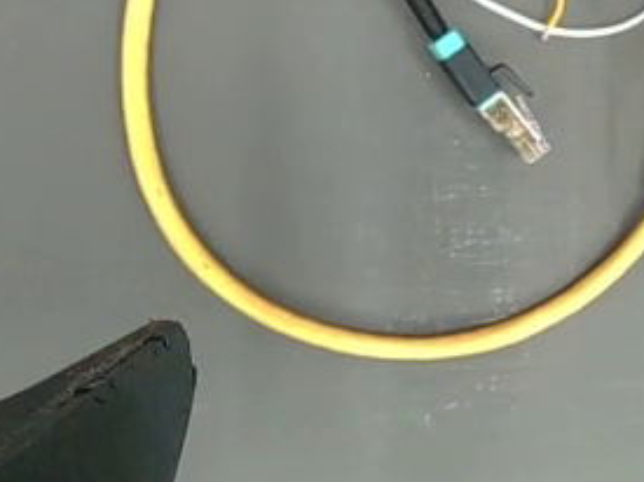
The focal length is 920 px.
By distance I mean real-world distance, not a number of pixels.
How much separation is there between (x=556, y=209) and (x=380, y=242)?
2.12 inches

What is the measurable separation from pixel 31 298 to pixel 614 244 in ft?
0.531

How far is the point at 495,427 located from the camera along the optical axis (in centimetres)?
26.4

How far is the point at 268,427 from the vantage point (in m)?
0.251

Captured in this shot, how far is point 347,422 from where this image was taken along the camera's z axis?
25.5 centimetres

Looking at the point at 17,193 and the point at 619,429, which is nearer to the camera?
the point at 17,193

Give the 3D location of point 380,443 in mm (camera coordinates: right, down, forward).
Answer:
(17, 57, 258)

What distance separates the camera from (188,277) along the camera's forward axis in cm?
24.3

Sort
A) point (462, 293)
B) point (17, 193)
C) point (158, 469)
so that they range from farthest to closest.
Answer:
point (462, 293) > point (17, 193) > point (158, 469)

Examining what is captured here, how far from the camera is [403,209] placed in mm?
253

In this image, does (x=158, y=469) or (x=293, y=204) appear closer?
(x=158, y=469)

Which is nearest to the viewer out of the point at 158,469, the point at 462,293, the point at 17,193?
the point at 158,469

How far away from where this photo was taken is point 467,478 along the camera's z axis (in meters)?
0.264

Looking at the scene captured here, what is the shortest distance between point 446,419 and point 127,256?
9.9 cm

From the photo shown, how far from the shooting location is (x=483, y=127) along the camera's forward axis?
0.255 m

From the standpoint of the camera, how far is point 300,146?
9.65 inches

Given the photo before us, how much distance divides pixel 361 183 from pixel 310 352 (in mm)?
48

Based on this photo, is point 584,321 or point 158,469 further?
point 584,321

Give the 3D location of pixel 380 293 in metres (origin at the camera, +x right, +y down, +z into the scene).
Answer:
(0.017, 0.015, 0.253)

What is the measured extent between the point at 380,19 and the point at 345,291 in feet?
0.243

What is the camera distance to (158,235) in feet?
0.788

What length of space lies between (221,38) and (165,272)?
62 mm

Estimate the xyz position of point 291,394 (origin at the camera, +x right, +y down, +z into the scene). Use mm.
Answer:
(-8, 41, 251)
